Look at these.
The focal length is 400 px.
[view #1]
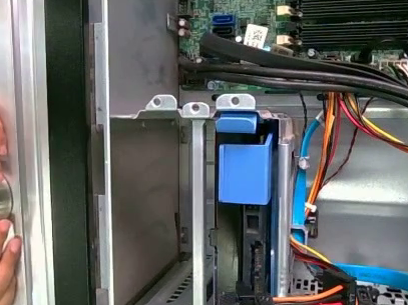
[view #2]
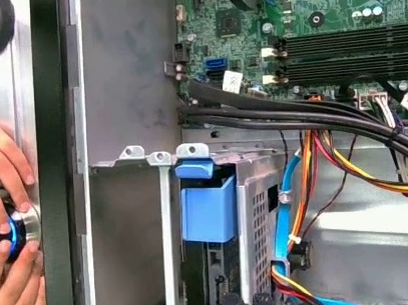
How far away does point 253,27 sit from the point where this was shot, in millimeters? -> 321 millimetres
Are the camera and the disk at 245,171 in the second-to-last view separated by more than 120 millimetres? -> yes
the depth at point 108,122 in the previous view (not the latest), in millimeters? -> 179 millimetres
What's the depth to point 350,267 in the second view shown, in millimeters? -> 315 millimetres
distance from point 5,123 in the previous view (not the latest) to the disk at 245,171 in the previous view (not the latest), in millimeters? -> 313 millimetres
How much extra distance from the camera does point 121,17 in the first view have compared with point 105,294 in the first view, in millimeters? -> 53 millimetres
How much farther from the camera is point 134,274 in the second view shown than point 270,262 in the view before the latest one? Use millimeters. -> 95 millimetres
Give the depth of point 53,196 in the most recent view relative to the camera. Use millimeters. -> 206 millimetres
